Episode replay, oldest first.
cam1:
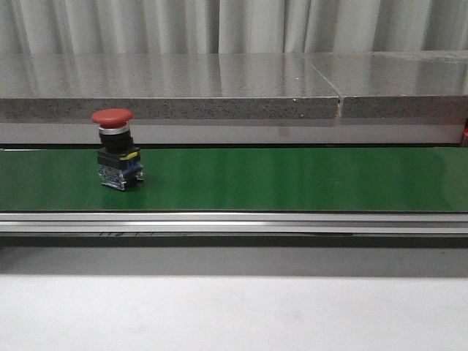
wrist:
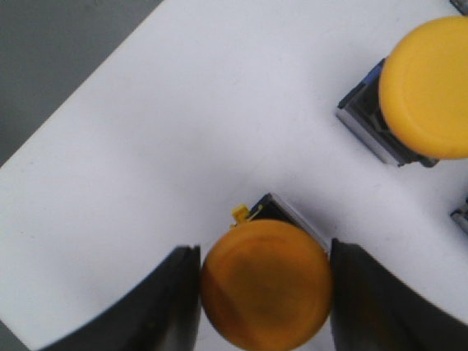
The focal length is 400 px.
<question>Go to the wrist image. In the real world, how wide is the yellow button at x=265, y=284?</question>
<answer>Around 39 mm.</answer>
